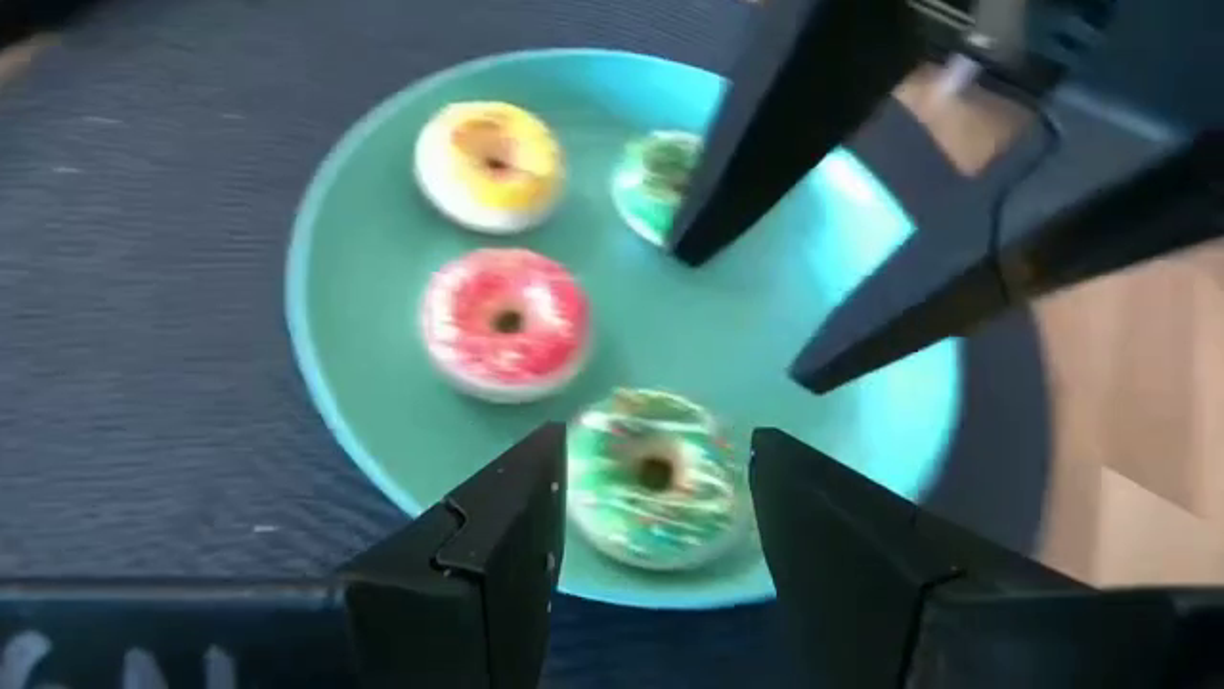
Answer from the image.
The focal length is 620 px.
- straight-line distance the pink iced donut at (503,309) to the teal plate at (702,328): 0.067 m
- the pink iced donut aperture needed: 0.048 m
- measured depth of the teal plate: 0.207 m
